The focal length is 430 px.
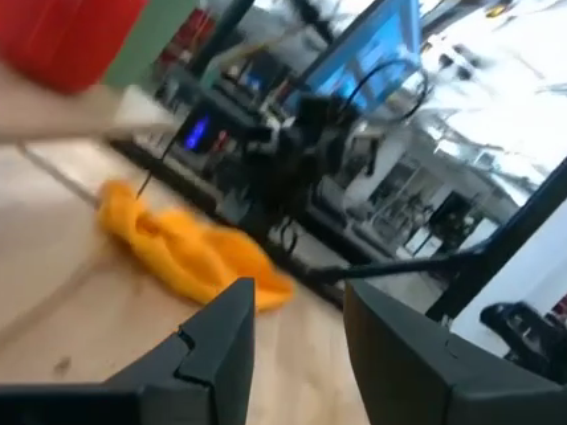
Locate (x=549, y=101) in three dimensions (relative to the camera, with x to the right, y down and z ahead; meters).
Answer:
(2.916, -1.222, 4.867)

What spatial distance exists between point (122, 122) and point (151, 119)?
89 mm

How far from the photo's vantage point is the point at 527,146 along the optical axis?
5001 mm

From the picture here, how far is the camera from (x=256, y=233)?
990 millimetres

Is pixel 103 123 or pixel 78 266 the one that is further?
pixel 78 266

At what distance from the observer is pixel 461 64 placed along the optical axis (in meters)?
4.991

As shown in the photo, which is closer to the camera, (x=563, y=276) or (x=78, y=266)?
(x=78, y=266)

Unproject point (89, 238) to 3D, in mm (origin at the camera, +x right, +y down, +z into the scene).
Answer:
(-236, 32, 506)

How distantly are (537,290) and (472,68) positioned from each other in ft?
9.050

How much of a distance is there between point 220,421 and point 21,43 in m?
0.297

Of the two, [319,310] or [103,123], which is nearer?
[103,123]

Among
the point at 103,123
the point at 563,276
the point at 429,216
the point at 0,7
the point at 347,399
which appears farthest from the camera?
the point at 429,216

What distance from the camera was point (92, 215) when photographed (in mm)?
566

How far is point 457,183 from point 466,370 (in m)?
4.978

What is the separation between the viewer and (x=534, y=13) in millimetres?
4506

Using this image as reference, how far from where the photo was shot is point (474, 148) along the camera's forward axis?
485.4cm

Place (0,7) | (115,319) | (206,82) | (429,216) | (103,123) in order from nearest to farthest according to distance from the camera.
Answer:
(0,7) < (103,123) < (115,319) < (206,82) < (429,216)

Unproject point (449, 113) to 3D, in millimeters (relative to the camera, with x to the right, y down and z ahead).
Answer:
(1953, -1169, 5183)

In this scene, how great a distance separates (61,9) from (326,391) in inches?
20.83

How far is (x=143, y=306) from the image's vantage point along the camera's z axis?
46.3cm

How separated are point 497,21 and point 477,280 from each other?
4.892 meters

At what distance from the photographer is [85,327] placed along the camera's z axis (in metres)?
0.367

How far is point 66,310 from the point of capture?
1.212 ft
